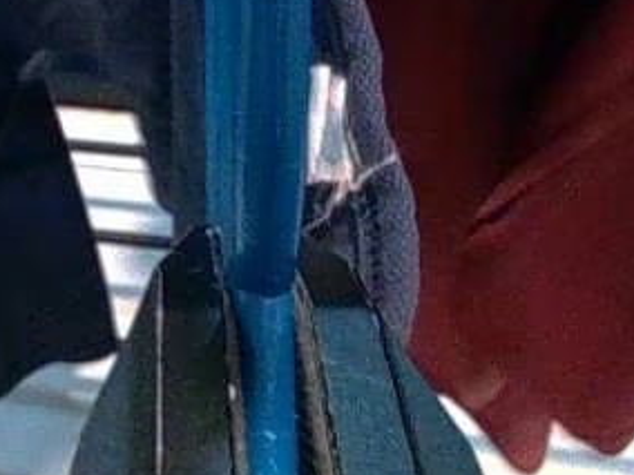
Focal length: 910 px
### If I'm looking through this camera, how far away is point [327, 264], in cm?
9.0 cm

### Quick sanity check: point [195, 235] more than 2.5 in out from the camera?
yes

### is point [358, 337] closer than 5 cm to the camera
no

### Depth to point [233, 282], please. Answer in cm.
8.5 cm

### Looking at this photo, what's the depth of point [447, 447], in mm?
78 mm

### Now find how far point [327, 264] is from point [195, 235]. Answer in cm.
1.3 cm

